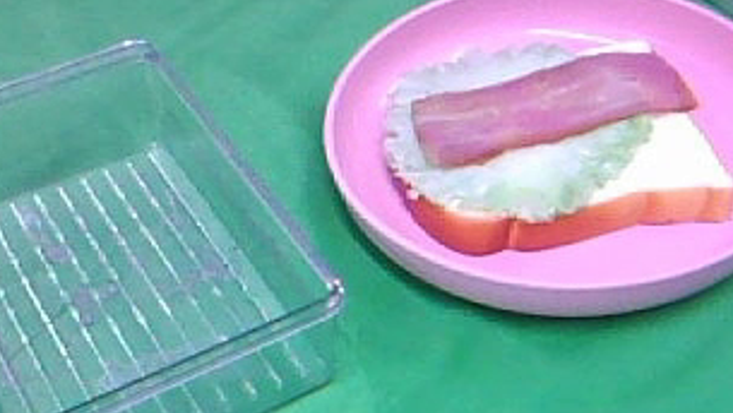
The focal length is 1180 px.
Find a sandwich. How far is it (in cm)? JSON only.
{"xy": [527, 147], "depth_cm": 50.7}
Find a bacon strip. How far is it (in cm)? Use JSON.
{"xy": [580, 94], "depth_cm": 52.3}
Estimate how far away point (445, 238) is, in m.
0.50
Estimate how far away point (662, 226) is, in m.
0.51
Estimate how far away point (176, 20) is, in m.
0.62
